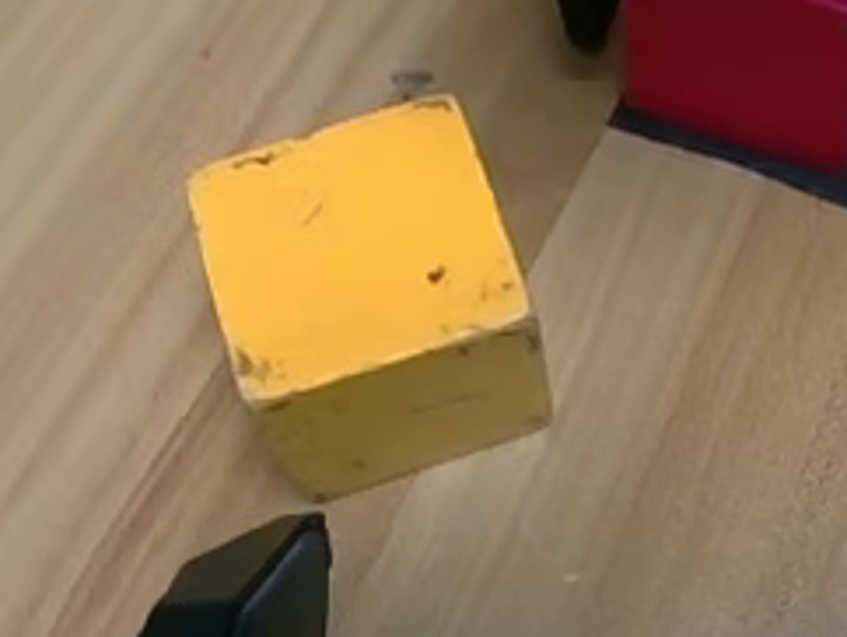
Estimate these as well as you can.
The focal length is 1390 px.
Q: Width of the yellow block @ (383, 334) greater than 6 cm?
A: No.
